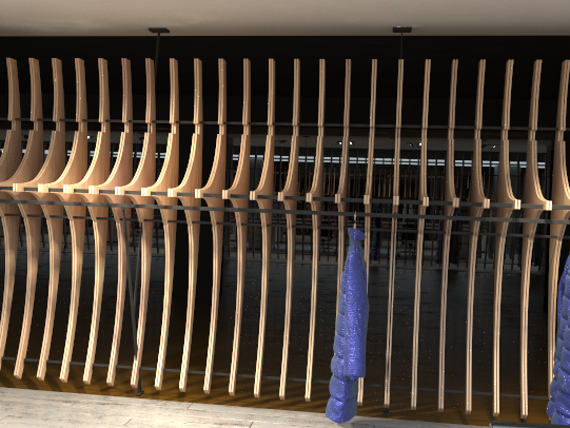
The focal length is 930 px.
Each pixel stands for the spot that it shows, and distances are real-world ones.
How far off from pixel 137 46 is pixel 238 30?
2077 millimetres

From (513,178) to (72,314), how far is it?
8060mm

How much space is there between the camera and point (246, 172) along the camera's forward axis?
6893 millimetres

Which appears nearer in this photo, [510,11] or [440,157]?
[510,11]

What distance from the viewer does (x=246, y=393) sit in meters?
7.22

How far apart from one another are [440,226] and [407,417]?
701 centimetres

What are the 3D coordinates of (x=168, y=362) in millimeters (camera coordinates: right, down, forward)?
(-1056, 1339, 8367)

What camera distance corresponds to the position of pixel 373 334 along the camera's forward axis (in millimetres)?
10657

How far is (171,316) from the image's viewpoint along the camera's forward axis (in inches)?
447

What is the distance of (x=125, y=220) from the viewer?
21.1 ft

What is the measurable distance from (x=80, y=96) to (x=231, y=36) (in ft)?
5.77

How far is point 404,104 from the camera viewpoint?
1312 cm

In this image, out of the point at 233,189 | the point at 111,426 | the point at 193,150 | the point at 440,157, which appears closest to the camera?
the point at 111,426

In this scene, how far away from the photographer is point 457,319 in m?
12.3

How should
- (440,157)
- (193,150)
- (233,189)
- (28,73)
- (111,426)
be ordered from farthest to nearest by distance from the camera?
(440,157) → (28,73) → (193,150) → (233,189) → (111,426)

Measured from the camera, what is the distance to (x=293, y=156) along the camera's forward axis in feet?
22.1

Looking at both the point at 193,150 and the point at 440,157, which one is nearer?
the point at 193,150

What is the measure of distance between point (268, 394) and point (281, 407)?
0.42m

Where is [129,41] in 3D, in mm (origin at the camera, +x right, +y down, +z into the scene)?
(-1446, -1600, 8601)

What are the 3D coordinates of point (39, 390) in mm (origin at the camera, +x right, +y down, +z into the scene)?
(-1845, 1329, 6872)

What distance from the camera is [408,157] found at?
13.5m

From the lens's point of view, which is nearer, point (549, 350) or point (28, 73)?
point (549, 350)

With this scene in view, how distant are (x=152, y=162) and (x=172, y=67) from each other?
731mm
